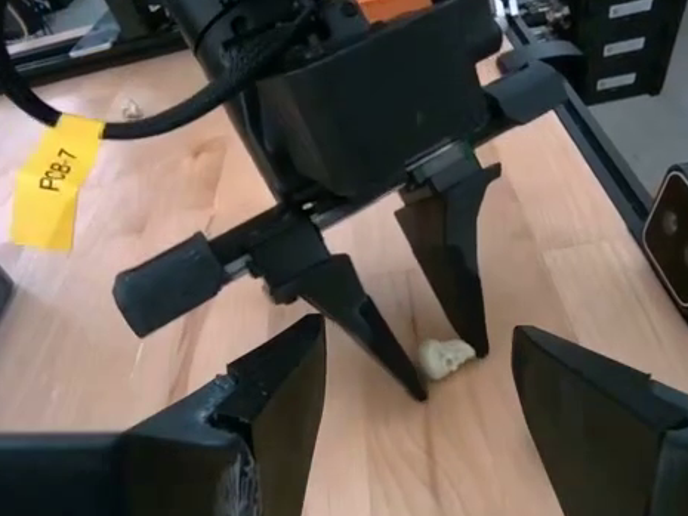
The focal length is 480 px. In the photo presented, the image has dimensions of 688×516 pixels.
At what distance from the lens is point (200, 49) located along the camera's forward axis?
16.8 centimetres

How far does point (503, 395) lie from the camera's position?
0.619 ft

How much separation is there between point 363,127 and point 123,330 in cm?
21.0

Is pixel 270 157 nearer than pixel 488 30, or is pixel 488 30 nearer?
pixel 488 30

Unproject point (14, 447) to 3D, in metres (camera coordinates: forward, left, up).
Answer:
(0.037, 0.025, -0.014)

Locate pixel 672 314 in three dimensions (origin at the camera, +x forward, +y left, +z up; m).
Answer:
(0.193, -0.139, -0.024)

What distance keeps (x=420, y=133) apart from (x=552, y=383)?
0.066 meters

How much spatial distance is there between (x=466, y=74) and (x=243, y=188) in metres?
0.236

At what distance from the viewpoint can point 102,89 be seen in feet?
1.704

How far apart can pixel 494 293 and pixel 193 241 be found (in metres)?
0.138

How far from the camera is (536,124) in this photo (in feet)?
0.988

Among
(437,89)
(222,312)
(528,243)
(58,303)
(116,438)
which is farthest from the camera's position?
(58,303)

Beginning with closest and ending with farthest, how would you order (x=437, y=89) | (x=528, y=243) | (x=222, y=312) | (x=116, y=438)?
(x=116, y=438), (x=437, y=89), (x=528, y=243), (x=222, y=312)

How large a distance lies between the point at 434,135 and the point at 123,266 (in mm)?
248

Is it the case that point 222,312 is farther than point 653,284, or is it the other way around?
point 222,312

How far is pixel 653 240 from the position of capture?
0.654 feet

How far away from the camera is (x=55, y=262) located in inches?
12.84

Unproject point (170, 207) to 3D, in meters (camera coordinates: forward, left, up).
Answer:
(0.337, 0.118, 0.035)

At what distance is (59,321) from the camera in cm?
28.5

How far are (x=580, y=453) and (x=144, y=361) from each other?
223 mm

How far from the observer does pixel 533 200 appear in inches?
10.12

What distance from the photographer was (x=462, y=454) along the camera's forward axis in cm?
17.7

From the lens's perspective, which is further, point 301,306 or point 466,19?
point 301,306
